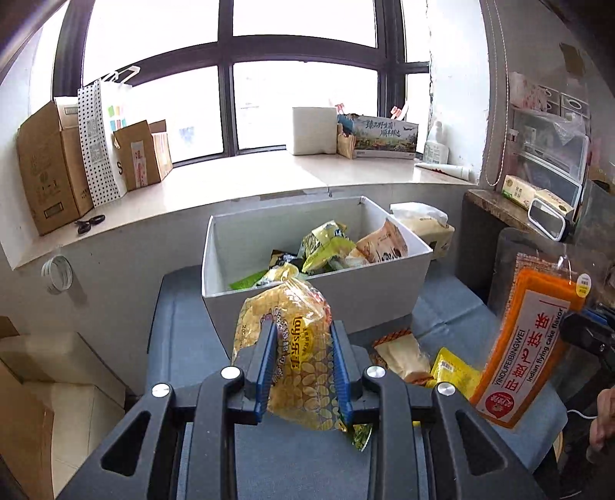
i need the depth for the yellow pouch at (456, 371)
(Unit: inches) 9.6 in, roughly.
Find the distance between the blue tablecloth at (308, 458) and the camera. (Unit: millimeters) 187 mm from the camera.
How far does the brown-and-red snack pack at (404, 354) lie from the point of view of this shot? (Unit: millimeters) The brown-and-red snack pack at (404, 354) sits about 244 mm away.
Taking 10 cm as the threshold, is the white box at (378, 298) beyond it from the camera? Yes.
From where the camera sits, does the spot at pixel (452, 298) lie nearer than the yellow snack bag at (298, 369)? No.
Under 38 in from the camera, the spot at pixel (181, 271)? Yes.
